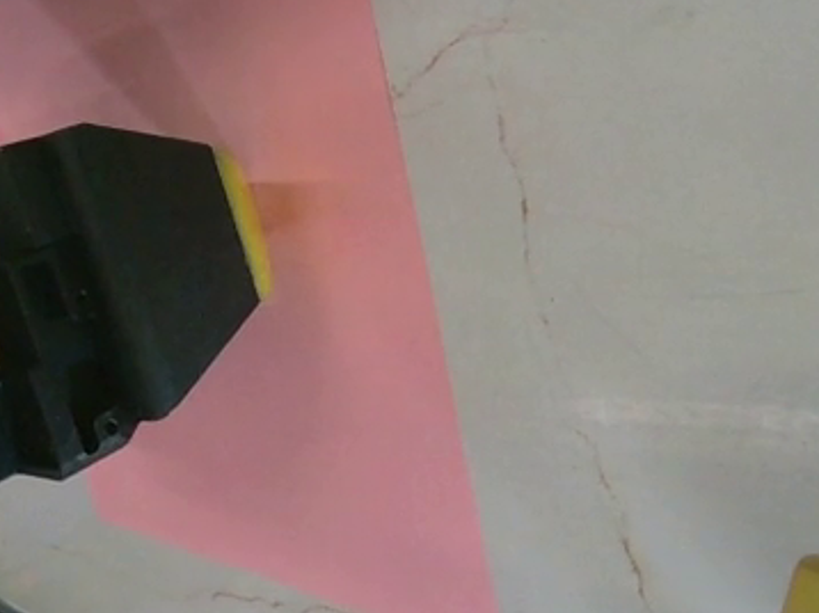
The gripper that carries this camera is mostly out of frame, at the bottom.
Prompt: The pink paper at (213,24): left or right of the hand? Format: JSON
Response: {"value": "left"}

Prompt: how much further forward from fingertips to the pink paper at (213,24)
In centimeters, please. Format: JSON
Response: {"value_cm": 15.7}

